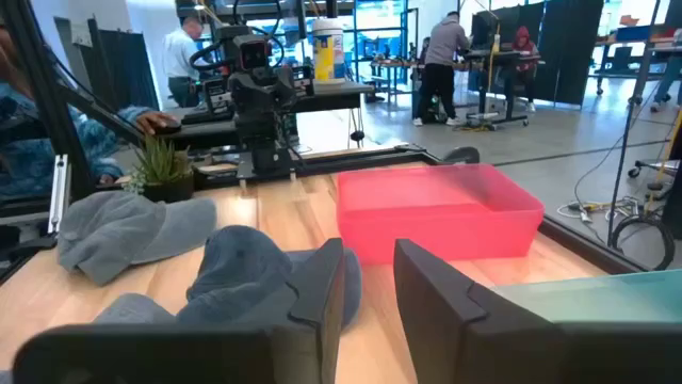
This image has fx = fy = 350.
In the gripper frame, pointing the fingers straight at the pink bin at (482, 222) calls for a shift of 16.0 cm right and 12.1 cm down.
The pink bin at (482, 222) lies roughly 34.4 cm from the fingertips.
